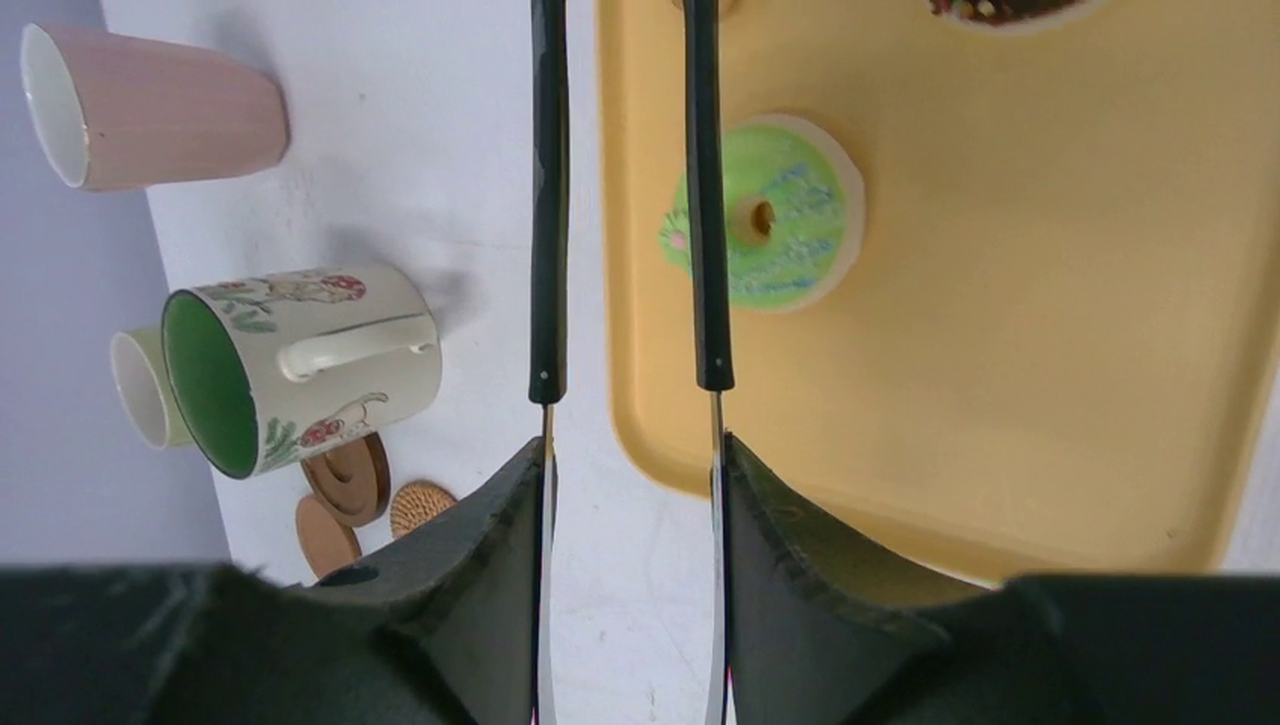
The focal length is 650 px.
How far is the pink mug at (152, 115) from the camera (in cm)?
35.7
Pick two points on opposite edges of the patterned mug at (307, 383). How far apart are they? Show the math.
Physical span ≈ 9.7 cm
Endpoints: (288, 274), (320, 452)
Apparent span = √((320 − 288)² + (452 − 274)²) = 181 px
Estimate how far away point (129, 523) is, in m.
0.66
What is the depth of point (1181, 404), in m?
0.19
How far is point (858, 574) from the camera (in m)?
0.07
